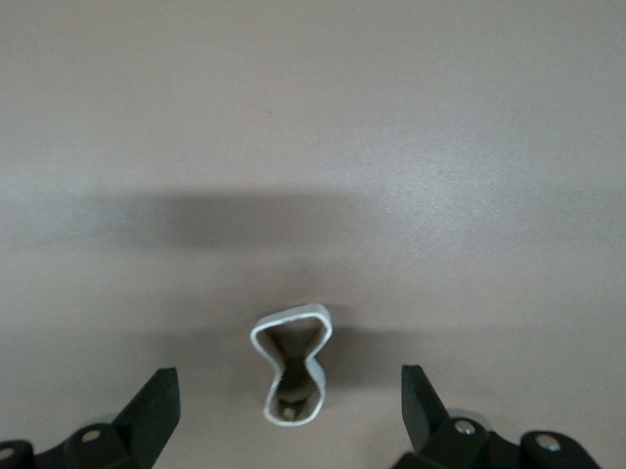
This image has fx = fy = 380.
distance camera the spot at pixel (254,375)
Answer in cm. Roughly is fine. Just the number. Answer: 20
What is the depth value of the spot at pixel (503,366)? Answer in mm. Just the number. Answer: 194
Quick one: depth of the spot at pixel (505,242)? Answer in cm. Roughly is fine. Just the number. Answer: 19
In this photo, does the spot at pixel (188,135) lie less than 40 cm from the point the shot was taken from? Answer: Yes.
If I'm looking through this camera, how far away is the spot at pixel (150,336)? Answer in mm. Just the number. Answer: 198
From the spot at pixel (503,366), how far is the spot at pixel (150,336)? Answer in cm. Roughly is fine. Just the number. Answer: 18
